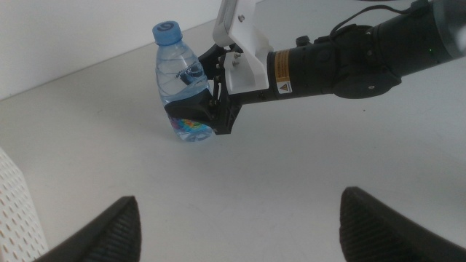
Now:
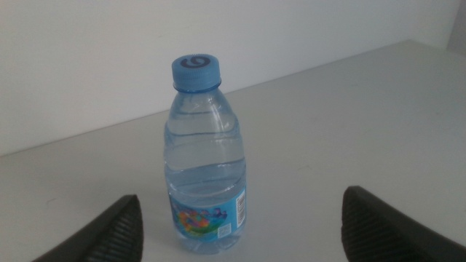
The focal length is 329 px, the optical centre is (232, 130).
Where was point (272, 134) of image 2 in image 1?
hidden
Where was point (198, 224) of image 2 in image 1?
[186, 123]
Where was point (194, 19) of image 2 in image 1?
out of view
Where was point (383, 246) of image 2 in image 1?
on the gripper
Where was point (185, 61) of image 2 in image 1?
[159, 27]
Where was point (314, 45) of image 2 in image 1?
out of view
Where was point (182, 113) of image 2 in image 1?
[164, 60]
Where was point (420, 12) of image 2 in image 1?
out of view
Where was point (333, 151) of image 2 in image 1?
hidden
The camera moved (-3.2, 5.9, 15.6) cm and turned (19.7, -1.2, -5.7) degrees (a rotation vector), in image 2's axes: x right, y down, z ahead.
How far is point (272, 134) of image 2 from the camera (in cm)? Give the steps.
In image 1: hidden, so can't triangulate
Estimated depth ≈ 45.0 cm
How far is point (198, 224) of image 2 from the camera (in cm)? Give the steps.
In image 1: (186, 123)
Lens distortion: small
With the camera's turn undone = (186, 123) rotated by (-19.7, 1.2, 5.7) degrees = (186, 235)
Disparity in x = 186 - 198 = -12 px
Pixels from centre = 186 - 232 = -46 px
Depth = (focal length × move right - pixels from centre × move ahead) / disparity = (329 × (-3.2) - (-46) × 15.6) / (-12) = (-1052.8 - (-717.6)) / (-12) = -335.2 / (-12) = 27.9 cm
